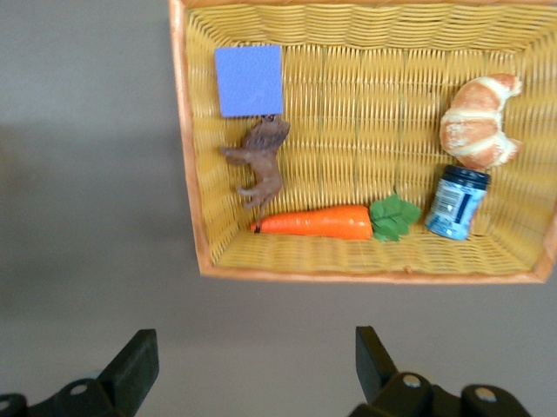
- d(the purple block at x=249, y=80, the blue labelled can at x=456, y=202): 25 centimeters.
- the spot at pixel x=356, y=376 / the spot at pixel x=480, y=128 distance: 37 centimeters.
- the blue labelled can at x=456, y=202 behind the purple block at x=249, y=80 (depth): 6 centimeters.
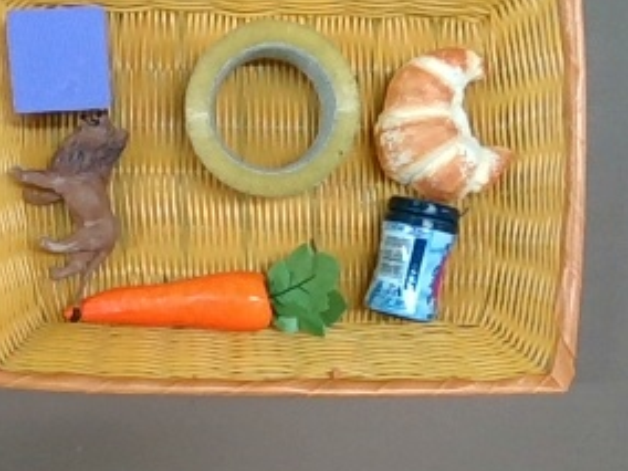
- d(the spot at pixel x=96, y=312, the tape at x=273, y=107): 19 centimeters.
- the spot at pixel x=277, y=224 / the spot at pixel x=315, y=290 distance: 6 centimeters.
